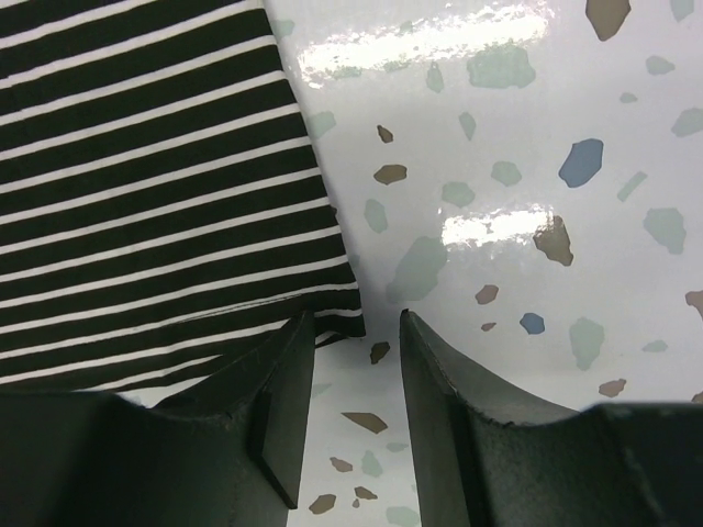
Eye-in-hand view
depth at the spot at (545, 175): 14 centimeters
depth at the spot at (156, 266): 15 centimeters
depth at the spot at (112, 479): 4 centimeters
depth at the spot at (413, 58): 13 centimeters
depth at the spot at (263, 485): 7 centimeters
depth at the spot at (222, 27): 13 centimeters
